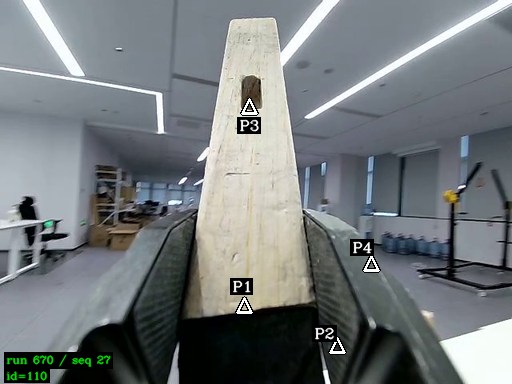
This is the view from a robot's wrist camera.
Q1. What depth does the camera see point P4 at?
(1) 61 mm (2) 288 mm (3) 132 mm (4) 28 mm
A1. 1

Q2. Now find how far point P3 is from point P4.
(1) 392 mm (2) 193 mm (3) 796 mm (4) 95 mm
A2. 4

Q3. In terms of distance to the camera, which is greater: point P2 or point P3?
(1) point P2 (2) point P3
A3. 2

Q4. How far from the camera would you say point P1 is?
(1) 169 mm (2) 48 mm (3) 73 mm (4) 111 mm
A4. 3

